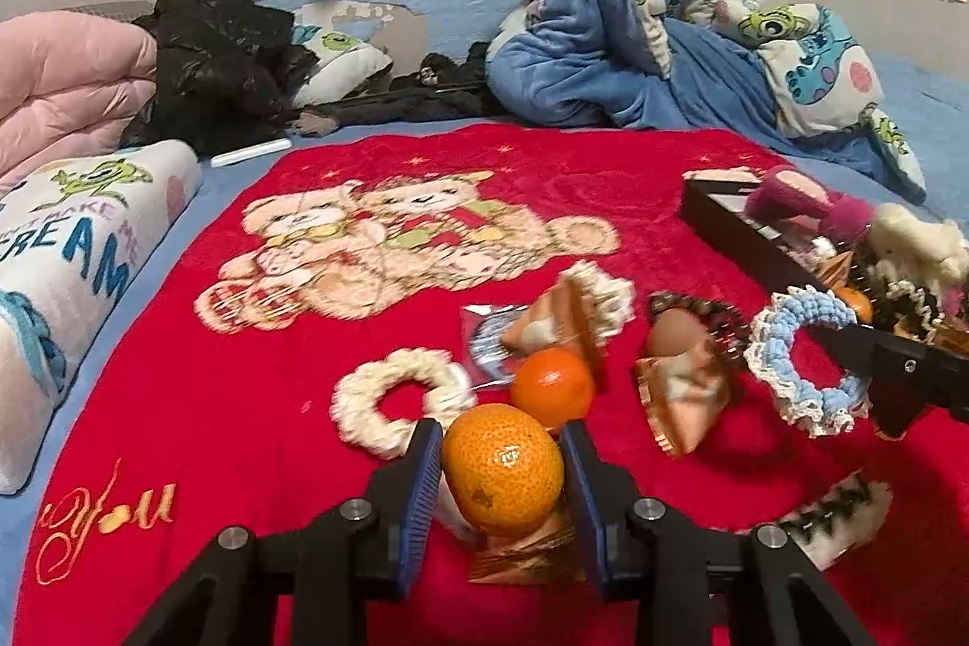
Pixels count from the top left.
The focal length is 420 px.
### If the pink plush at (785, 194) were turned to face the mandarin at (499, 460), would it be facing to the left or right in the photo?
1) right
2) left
2

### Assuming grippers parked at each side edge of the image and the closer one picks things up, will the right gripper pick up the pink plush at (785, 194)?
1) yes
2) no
1

